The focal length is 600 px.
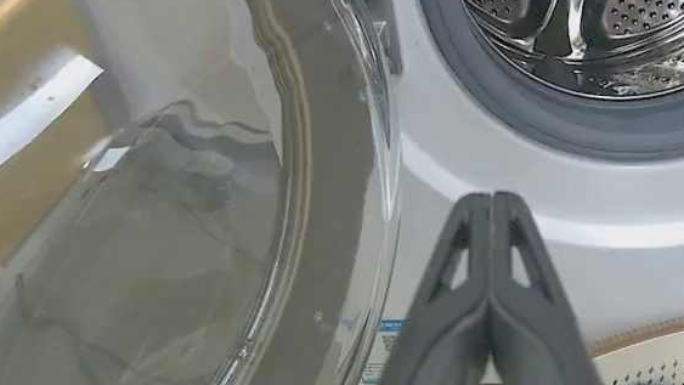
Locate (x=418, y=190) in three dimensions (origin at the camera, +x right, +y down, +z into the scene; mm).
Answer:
(63, -2, 505)

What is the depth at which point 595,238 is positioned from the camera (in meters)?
0.498

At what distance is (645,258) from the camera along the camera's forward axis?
0.490m

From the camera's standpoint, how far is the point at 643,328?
1.680 feet

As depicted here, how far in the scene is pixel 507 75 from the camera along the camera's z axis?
0.453 m

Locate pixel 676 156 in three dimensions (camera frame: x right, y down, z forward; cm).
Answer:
(27.2, -3.0, 44.6)

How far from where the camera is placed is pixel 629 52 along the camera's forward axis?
2.477 feet

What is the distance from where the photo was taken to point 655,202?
1.554 ft

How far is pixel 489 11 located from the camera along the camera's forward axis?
769mm

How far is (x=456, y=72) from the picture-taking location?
45.1 cm

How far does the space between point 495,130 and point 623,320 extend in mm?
239

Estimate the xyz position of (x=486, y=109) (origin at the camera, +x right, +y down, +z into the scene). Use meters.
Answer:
(0.113, -0.066, 0.467)

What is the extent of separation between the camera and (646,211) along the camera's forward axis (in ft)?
1.579
